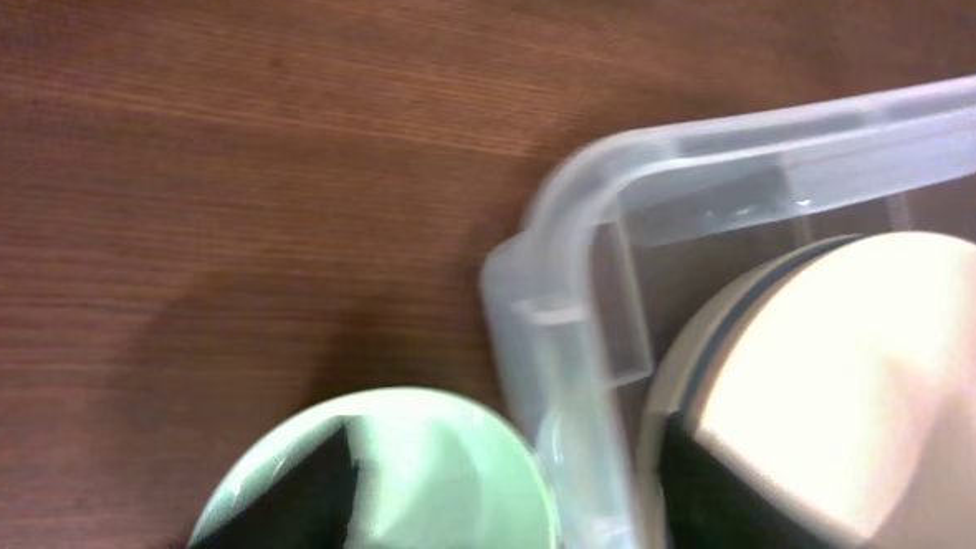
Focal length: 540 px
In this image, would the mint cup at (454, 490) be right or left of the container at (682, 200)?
left
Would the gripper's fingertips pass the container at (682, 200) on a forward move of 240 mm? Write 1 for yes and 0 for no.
1
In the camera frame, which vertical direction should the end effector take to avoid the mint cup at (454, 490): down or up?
up
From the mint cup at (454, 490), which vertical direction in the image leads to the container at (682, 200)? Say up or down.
up
